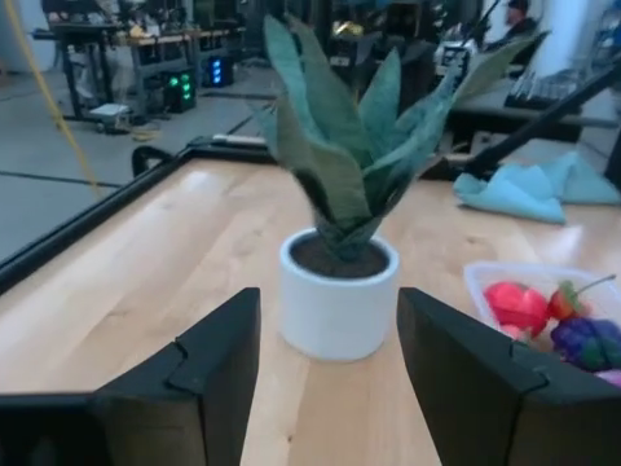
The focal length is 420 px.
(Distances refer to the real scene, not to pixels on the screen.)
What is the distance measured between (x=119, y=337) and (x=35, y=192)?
2.59 metres

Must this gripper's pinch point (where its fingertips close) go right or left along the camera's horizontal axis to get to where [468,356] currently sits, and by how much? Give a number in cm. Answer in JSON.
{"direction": "right", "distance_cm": 2.1}

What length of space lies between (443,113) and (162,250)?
348 mm

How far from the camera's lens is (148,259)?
0.46 metres

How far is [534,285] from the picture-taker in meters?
0.38

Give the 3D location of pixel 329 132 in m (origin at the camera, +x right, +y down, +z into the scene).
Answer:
(0.011, -0.063, 0.264)

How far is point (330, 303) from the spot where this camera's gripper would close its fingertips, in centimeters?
20.2

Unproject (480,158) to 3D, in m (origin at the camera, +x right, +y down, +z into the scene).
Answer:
(0.291, -0.127, 0.728)

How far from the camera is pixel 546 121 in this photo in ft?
2.60

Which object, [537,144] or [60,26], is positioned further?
[60,26]

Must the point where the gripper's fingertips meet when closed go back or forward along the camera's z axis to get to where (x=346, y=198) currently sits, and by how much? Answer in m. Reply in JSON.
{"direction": "forward", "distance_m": 0.162}

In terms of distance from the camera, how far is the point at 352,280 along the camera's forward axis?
0.31 metres

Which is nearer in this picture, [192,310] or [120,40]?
[192,310]

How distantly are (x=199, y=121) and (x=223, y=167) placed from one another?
3.24m

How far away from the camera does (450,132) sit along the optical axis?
1029mm

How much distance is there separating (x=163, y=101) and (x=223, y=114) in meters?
0.58

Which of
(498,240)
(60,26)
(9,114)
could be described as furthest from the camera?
(9,114)

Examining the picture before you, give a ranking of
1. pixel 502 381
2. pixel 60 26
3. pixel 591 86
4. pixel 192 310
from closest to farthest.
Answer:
pixel 502 381, pixel 192 310, pixel 591 86, pixel 60 26

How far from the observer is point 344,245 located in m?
0.32

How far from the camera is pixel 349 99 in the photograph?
0.25 metres

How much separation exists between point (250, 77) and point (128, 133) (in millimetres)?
1595

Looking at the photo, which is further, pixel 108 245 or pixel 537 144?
pixel 537 144

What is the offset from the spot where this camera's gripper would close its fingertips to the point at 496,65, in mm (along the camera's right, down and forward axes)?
(92, -109, 115)

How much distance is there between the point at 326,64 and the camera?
24.3 centimetres

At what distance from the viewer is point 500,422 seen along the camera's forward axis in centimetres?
6.5

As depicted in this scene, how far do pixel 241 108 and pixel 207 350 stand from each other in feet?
14.39

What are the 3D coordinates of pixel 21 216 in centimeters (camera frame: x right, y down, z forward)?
(-154.4, -8.7, 216.0)
